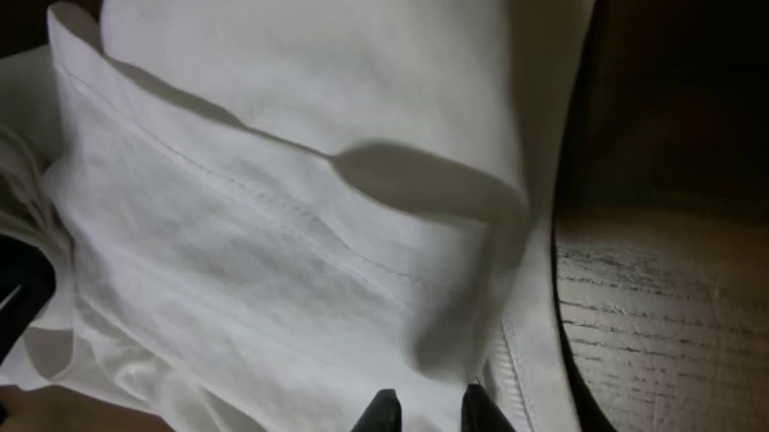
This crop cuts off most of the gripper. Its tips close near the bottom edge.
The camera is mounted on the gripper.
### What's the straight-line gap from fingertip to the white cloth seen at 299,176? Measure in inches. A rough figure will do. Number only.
3

